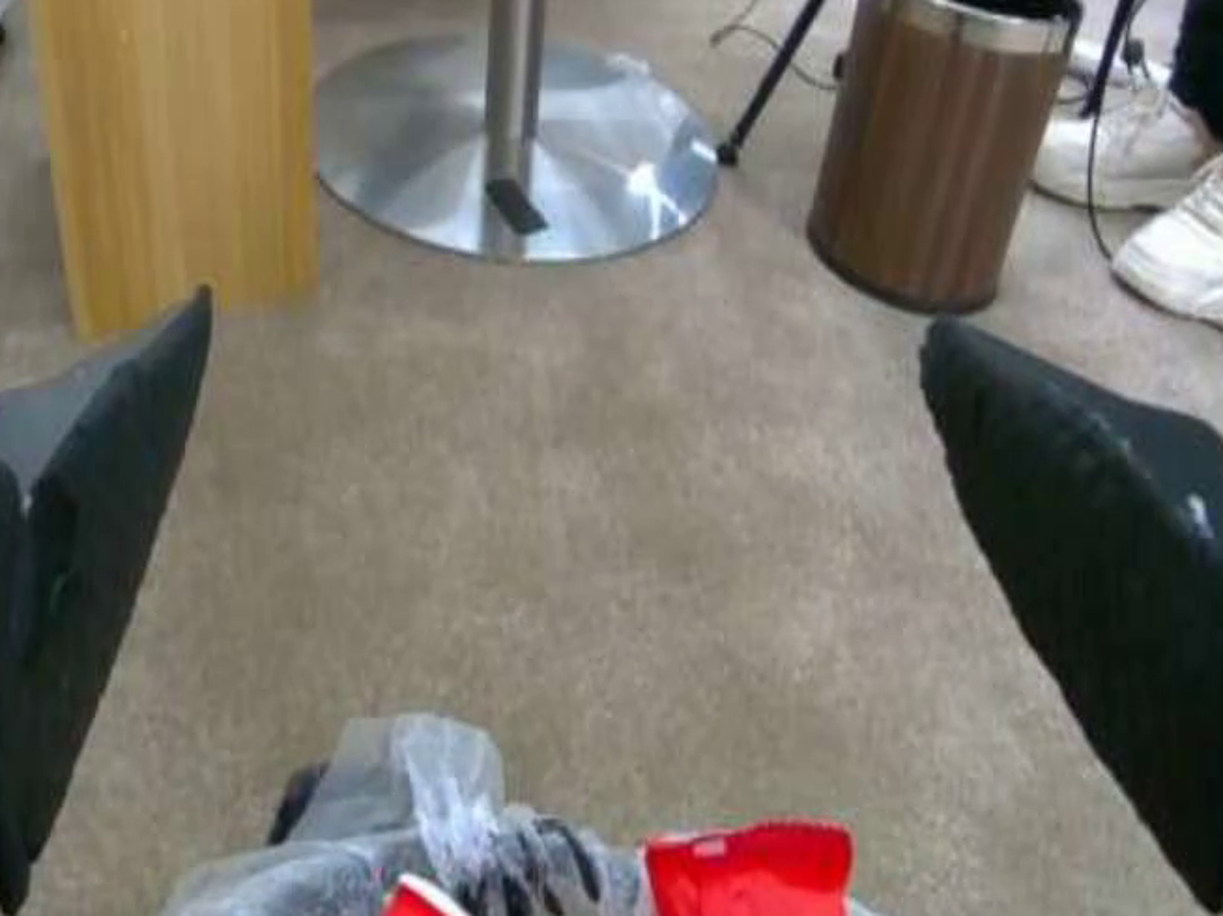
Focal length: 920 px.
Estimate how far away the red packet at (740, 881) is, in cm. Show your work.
Real span ≈ 5.2 cm
Edge pixels: (646, 881), (849, 881)
Apparent span = 849 - 646 = 203 px
Distance = focal length * real span / apparent span = 920 * 5.2 / 203 = 23.6 cm
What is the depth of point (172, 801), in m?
0.556
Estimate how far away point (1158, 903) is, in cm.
54.4
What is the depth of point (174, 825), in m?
0.545
